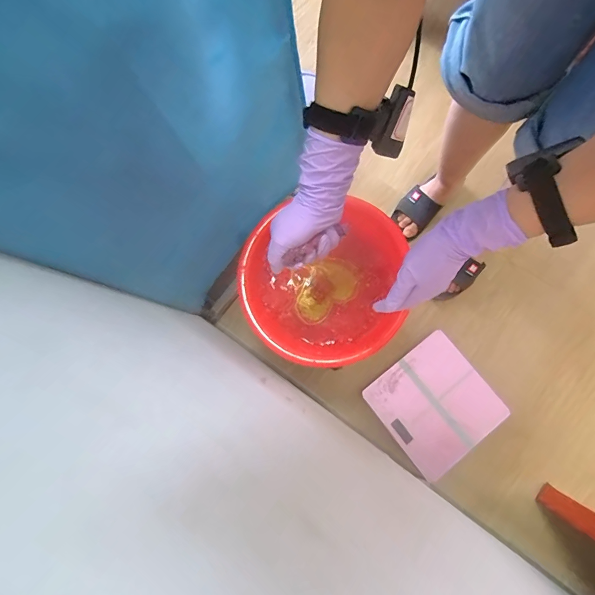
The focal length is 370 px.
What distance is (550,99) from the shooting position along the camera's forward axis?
1.702 feet

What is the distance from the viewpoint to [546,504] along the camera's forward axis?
832 mm

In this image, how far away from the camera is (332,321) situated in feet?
2.294

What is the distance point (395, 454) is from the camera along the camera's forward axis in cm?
90.3

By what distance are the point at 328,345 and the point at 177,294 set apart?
31.2 cm

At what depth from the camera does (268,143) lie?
64.1 cm

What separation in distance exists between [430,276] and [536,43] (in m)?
0.362

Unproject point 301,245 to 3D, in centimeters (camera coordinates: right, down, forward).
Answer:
(0.6, -6.1, 42.5)

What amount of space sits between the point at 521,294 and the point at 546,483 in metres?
0.442

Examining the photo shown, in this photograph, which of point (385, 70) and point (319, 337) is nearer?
point (385, 70)

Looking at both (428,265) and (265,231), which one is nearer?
(428,265)

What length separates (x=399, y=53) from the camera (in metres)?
0.318

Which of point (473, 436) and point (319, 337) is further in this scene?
point (473, 436)

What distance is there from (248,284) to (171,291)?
15.5 cm

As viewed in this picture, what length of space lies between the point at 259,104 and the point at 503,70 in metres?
0.358

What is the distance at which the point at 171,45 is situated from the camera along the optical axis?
371mm

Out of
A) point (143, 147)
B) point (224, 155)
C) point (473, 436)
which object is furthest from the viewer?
point (473, 436)

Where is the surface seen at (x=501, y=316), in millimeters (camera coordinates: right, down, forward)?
(525, 48, 931)

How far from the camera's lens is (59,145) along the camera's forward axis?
0.355 m

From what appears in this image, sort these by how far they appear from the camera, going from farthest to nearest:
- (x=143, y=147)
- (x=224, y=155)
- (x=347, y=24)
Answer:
1. (x=224, y=155)
2. (x=143, y=147)
3. (x=347, y=24)

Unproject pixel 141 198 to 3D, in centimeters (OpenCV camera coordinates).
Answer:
(-20.6, -13.3, 50.4)

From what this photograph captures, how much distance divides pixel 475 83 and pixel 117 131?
0.502 metres

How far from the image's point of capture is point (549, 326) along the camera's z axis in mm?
926
